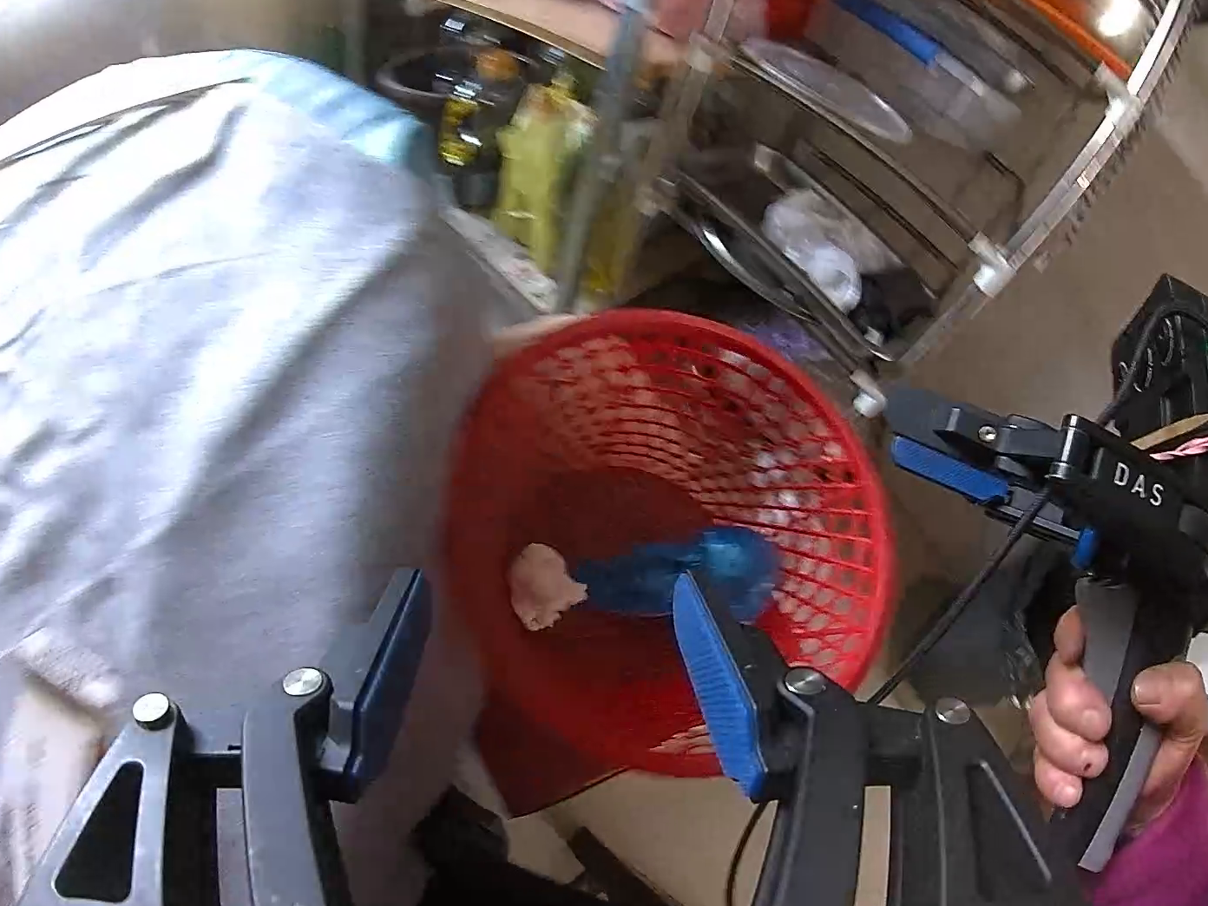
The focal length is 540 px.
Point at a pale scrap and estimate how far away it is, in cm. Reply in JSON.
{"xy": [543, 587], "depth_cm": 29.8}
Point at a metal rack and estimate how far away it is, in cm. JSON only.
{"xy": [900, 177], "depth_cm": 30.5}
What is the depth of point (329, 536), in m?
0.15
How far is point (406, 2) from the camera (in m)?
0.78
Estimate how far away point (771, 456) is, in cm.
32.2
